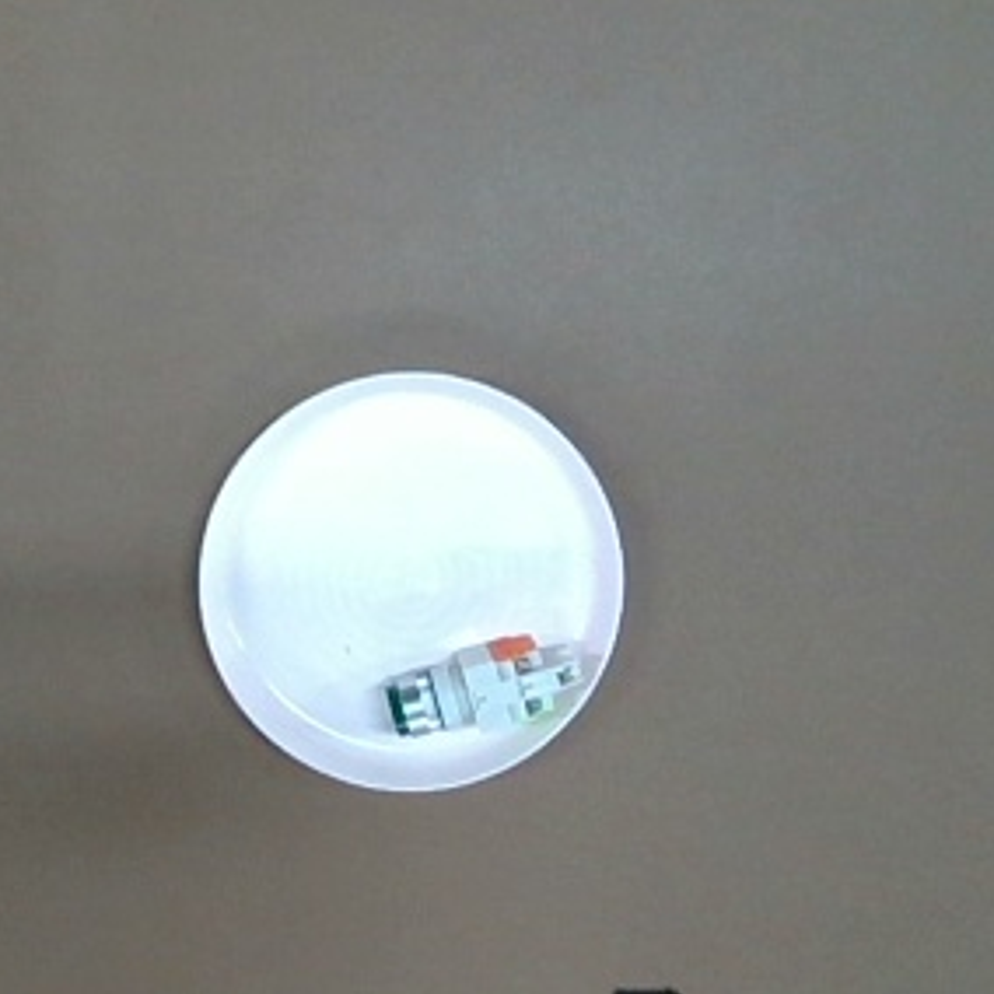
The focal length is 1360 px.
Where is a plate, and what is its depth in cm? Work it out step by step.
Pixel: (407, 523)
Opposite edges: (201, 581), (621, 581)
Size in the image = 621 - 201 = 420 px
Actual size ≈ 18.4 cm
Distance from the camera = focal length · actual size / size in the image = 1360 · 18.4 / 420 = 59.6 cm
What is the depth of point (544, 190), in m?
0.588
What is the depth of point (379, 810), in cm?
61.8
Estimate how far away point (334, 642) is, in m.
0.607
